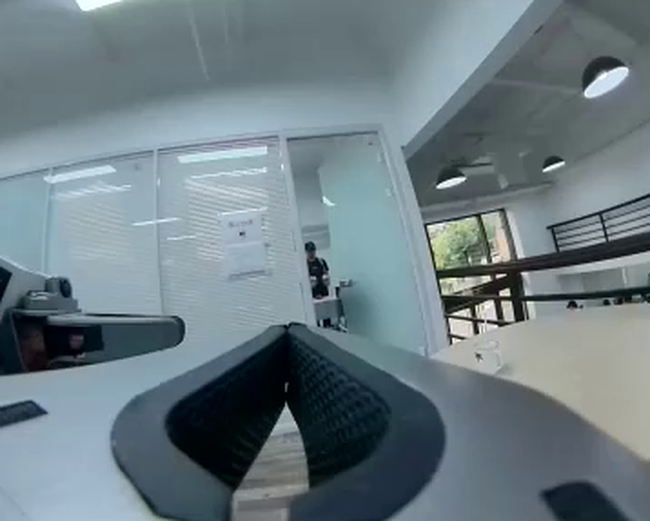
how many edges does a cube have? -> 12 edges
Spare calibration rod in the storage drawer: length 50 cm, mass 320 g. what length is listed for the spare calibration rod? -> 50 cm
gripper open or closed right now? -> closed, tips together
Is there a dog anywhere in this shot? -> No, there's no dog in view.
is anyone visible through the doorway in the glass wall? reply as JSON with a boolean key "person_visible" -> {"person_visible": true}
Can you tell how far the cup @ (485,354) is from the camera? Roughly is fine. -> 3 ft.
